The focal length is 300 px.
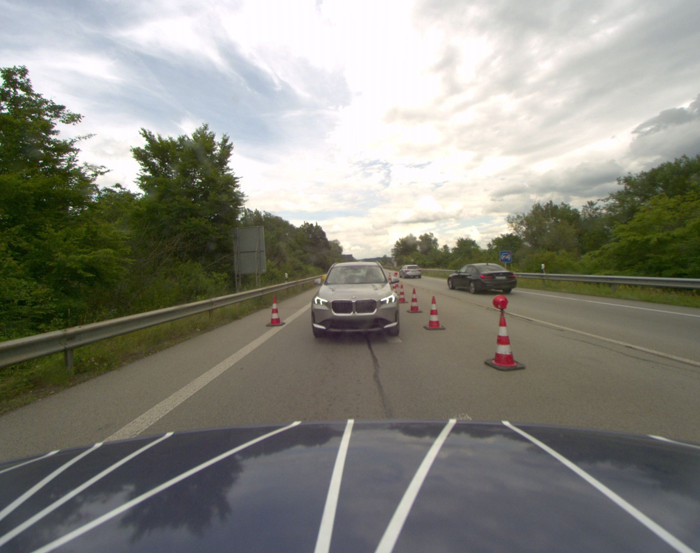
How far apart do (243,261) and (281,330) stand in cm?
882

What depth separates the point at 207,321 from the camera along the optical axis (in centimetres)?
817

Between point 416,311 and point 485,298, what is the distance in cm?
580

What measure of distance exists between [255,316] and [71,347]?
5945mm

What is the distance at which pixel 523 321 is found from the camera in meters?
8.16

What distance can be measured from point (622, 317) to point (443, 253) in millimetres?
62501

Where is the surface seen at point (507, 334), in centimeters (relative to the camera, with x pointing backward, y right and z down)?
(-411, 214, 79)

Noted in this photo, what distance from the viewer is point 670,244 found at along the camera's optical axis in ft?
47.5

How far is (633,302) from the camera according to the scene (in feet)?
34.0

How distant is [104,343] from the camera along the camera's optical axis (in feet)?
16.4

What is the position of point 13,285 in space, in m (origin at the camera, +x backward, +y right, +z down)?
(-6.25, -6.92, 0.18)

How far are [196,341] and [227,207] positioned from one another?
9144mm

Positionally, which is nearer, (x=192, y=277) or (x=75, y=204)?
(x=75, y=204)

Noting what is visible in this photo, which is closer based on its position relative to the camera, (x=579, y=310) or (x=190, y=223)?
(x=579, y=310)

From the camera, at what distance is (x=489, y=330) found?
7337 millimetres

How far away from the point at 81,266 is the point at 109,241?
1346 mm

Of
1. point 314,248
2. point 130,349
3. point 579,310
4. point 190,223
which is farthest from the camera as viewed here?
point 314,248

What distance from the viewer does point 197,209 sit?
13.8m

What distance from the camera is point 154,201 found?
13704 mm

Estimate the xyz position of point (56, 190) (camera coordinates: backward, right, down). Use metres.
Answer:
(-6.92, -6.74, -1.97)

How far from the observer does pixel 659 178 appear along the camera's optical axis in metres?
56.0

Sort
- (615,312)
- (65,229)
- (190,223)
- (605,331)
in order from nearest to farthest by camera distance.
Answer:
1. (605,331)
2. (65,229)
3. (615,312)
4. (190,223)

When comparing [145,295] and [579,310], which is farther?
[145,295]
